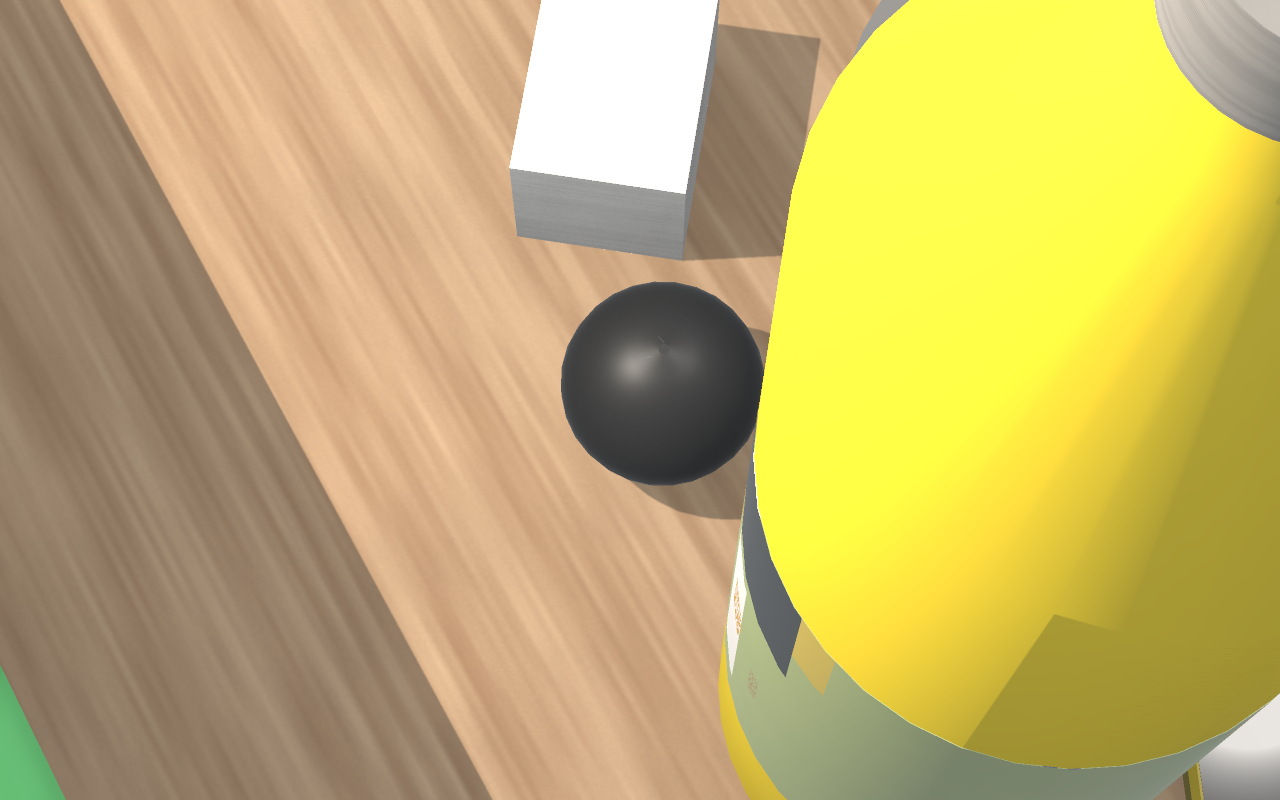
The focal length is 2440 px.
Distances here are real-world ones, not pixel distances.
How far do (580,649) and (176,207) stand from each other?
0.434 feet

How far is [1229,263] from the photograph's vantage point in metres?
0.23

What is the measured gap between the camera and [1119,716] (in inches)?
11.88

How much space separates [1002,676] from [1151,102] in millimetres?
95

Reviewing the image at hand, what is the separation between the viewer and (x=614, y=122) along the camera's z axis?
49.8cm

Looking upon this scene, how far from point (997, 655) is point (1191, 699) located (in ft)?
0.08

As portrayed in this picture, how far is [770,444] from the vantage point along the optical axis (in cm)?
31.9

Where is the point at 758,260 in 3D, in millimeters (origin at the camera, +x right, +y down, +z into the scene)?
(26, -30, 527)

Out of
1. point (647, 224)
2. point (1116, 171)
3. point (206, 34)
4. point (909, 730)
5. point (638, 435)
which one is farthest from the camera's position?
point (206, 34)

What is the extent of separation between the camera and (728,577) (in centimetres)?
50.5

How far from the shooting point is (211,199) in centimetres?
53.2

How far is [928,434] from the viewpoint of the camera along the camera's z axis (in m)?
0.26

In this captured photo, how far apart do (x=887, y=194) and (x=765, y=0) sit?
11.64 inches

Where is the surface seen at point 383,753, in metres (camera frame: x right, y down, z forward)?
(-0.052, 0.071, 0.493)

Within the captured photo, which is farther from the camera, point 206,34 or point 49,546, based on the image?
point 206,34

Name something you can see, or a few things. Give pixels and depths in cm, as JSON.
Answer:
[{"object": "block", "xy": [614, 123], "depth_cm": 49.8}]

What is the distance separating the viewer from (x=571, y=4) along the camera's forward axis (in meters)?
0.51

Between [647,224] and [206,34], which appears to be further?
[206,34]
